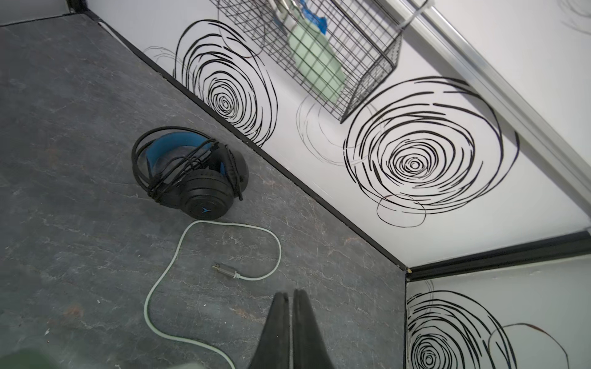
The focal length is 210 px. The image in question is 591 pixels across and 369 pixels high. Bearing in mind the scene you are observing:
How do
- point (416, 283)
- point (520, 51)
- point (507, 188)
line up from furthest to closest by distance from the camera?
1. point (416, 283)
2. point (507, 188)
3. point (520, 51)

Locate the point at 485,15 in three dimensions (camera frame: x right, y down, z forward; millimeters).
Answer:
(275, -220, 289)

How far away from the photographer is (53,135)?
0.371 meters

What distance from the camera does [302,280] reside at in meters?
0.470

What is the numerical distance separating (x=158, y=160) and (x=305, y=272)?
39.8 cm

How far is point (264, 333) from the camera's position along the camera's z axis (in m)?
0.068

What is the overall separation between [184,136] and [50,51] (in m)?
0.321

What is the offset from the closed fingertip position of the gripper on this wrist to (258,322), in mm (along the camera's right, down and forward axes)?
(-57, 196, 296)

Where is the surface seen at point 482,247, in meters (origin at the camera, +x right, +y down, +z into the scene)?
(0.492, 0.152, 0.523)

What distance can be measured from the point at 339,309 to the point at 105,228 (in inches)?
19.39

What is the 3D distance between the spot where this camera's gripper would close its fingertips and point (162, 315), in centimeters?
34.4

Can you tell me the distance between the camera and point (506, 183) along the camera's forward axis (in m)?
0.413

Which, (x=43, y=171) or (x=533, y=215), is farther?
(x=533, y=215)

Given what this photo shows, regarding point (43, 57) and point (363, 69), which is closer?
point (363, 69)

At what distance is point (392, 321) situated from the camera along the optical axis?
536mm

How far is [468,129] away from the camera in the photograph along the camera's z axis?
38.5 centimetres

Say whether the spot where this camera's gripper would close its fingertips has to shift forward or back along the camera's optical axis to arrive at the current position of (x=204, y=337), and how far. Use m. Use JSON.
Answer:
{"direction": "forward", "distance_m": 0.248}

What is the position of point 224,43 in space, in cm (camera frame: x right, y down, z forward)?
(-15.1, -30.7, 48.3)

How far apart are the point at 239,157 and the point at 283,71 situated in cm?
21.5

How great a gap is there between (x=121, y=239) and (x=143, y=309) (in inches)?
4.53

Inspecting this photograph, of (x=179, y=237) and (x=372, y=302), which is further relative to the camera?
(x=372, y=302)

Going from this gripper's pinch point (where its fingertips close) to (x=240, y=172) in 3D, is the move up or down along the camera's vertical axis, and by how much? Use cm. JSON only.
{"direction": "up", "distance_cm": 7.0}

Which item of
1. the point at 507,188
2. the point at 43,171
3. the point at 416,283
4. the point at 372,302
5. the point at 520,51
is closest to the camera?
the point at 520,51

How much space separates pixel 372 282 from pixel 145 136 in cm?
63.6

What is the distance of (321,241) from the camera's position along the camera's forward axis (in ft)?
1.788

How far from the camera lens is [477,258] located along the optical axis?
0.531 metres

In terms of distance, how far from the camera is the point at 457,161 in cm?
42.7
